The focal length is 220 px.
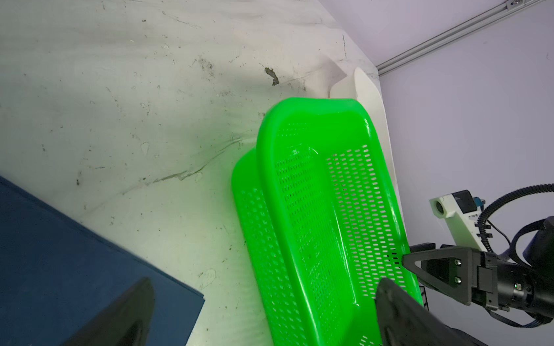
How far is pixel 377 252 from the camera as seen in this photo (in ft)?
1.196

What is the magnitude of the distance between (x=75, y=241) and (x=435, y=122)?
90.9 cm

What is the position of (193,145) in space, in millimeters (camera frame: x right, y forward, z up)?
(-87, 227, 28)

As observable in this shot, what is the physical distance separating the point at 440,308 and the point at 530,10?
834mm

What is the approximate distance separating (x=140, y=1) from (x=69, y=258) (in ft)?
0.734

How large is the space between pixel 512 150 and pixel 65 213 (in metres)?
0.922

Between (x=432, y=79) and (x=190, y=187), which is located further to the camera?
(x=432, y=79)

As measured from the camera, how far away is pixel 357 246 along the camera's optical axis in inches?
14.95

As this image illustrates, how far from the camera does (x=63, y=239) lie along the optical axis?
0.481 feet

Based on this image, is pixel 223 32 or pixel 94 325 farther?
pixel 223 32

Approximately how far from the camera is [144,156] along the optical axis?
0.192m

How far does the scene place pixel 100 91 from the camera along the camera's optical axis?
174mm

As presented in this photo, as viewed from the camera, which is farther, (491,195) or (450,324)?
(450,324)

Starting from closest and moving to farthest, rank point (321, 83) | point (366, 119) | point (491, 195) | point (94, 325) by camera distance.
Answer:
point (94, 325)
point (366, 119)
point (321, 83)
point (491, 195)

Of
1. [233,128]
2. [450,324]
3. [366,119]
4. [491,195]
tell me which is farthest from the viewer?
[450,324]

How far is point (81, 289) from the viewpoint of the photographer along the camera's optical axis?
0.149 metres

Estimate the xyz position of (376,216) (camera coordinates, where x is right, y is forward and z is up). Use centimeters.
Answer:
(15.6, 35.9, -6.4)

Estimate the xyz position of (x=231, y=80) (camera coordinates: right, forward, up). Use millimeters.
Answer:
(-59, 280, 112)

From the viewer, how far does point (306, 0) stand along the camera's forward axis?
48.6 cm

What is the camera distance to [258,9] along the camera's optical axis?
0.350m

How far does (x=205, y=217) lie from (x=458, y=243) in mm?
386

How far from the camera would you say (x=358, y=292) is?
382 millimetres

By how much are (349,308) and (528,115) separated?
694mm
